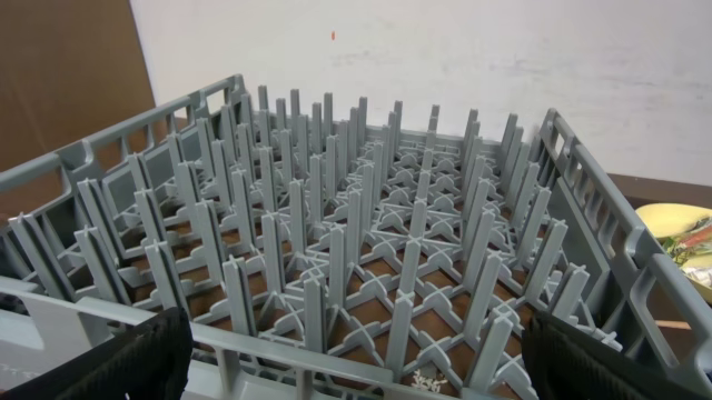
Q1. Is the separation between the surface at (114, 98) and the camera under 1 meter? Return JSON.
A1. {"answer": true}

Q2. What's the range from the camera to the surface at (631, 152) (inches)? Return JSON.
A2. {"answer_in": 21.1}

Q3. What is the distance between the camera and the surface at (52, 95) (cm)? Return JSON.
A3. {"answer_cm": 49.2}

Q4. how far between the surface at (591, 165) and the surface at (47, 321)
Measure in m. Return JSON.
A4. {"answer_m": 0.434}

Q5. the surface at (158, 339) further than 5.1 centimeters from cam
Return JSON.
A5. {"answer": true}

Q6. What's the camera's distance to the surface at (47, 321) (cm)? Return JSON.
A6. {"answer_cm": 19.8}

